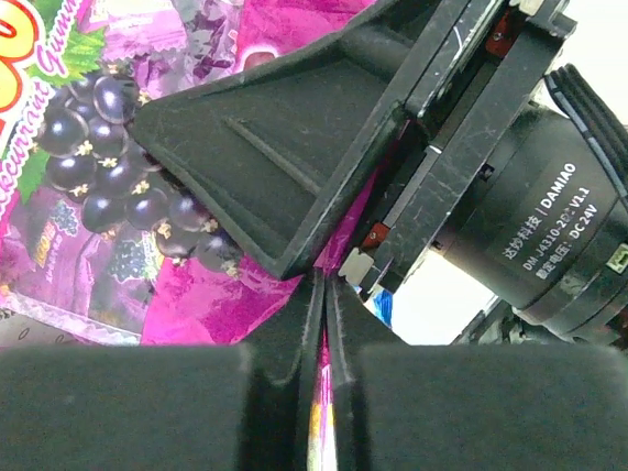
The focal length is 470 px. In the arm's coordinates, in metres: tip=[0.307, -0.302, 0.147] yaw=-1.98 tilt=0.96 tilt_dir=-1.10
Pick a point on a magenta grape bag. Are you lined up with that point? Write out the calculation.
Magenta grape bag: at (70, 234)
Where the gripper would land, going straight down: (158, 213)
Gap right in the picture ~ -0.056 m
Gap up in the picture ~ 0.008 m (as if seen from straight overhead; perspective puts the point's pixel below the landing spot)
Picture right, in the arm's axes = (cos(yaw), sin(yaw)) = (cos(-1.98), sin(-1.98)) = (-0.398, -0.917)
Picture up, in the arm's axes = (-sin(yaw), cos(yaw)) = (0.917, -0.398)
Move = gap right * picture right + gap up * picture up = -0.056 * (-0.398, -0.917) + 0.008 * (0.917, -0.398) = (0.030, 0.048) m
New position = tip + move = (0.307, -0.302) + (0.030, 0.048) = (0.337, -0.254) m
Length of the move = sqrt(0.030**2 + 0.048**2) = 0.057 m
Lined up (within 0.02 m)? 0.057 >= 0.02, so no
